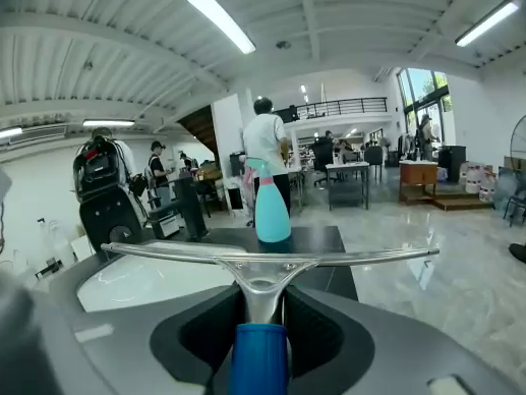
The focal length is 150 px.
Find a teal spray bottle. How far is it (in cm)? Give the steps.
Position in the image: (271, 215)
Edges: (263, 160), (275, 241)
Span in pixels = √((275 − 263)² + (241 − 160)²) = 82 px
Actual span ≈ 18.4 cm
Distance from the camera = focal length × actual span / span in pixels = 150 × 18.4 / 82 = 33.7 cm
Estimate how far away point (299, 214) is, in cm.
272.5
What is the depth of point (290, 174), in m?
2.75
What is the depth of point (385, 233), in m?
1.63
